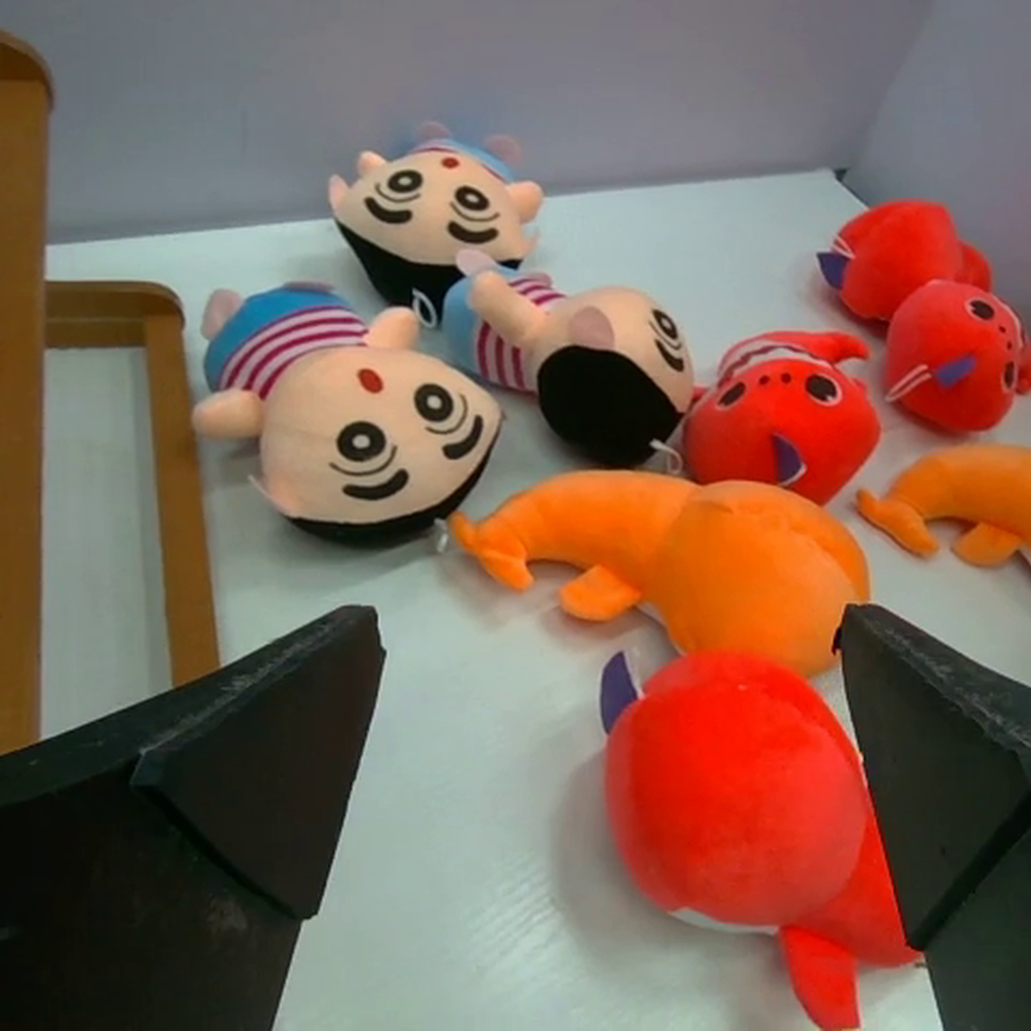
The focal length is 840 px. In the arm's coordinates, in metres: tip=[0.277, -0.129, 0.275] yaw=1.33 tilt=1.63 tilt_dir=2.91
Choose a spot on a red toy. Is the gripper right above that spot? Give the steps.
Red toy: pixel (787, 419)
Where the gripper would land: (457, 995)
Offset right in the image ~ 0.139 m
Offset up in the image ~ 0.283 m
Image right, in the arm's axes = (cos(yaw), sin(yaw)) = (cos(1.33), sin(1.33)) = (0.238, 0.971)
Image up, in the arm's axes = (-sin(yaw), cos(yaw)) = (-0.971, 0.238)
Move = offset right * image right + offset up * image up = 0.139 * (0.238, 0.971) + 0.283 * (-0.971, 0.238) = (-0.242, 0.202) m
New position = tip + move = (0.277, -0.129) + (-0.242, 0.202) = (0.035, 0.073) m
Distance to move = sqrt((-0.242)**2 + 0.202**2) = 0.315 m
Lined up (within 0.02 m)? 0.315 >= 0.02, so no
